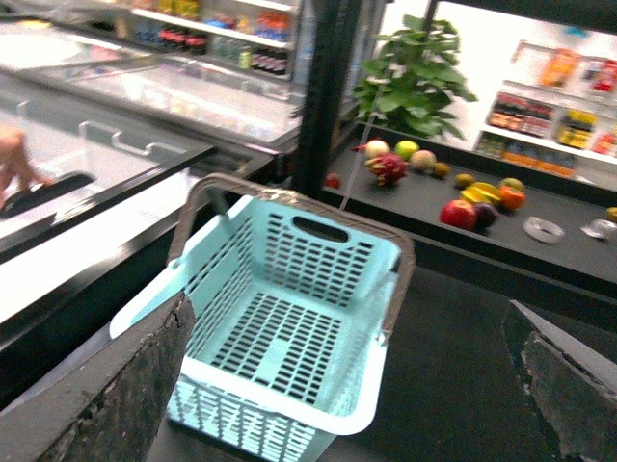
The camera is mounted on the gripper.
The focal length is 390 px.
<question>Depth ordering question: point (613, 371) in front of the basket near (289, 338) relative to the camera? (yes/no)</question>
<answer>yes</answer>
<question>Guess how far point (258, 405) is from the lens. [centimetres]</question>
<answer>Roughly 37.6 centimetres.</answer>
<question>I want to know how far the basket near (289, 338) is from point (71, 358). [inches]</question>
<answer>That's roughly 12.8 inches.</answer>
